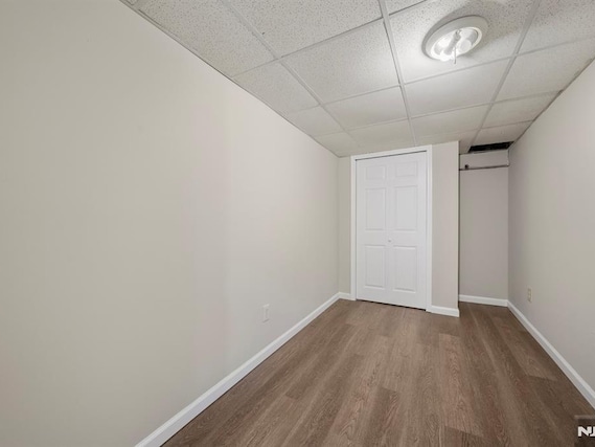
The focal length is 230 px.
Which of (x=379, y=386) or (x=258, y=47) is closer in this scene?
(x=258, y=47)

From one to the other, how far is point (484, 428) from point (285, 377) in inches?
52.8

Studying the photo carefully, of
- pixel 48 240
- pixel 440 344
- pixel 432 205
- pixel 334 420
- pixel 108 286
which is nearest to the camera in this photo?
pixel 48 240

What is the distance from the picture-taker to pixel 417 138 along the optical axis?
298 cm

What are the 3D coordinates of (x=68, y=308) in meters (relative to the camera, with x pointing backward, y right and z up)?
(-1.04, -0.97, -0.36)

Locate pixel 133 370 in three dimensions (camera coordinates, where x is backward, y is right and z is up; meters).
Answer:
(-1.26, -0.85, -0.76)

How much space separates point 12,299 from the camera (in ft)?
2.97

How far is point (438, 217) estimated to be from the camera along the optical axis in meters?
3.16

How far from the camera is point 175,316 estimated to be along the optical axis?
1.45 m

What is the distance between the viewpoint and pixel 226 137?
5.90 feet

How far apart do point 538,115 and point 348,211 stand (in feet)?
7.83

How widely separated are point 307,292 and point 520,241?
2.73 m

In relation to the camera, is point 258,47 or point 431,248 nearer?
point 258,47

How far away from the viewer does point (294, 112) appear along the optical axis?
7.72 ft

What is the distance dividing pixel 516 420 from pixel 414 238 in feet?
7.27

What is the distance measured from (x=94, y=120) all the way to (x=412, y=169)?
3.46m

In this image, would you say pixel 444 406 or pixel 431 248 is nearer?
pixel 444 406

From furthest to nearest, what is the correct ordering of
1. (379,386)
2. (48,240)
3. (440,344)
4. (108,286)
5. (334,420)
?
(440,344), (379,386), (334,420), (108,286), (48,240)

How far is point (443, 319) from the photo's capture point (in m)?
2.93

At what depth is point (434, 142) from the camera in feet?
10.2

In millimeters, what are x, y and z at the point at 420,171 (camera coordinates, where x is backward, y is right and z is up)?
(-3284, 1787, 754)

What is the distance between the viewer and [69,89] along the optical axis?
1046 millimetres

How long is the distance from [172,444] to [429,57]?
2839mm
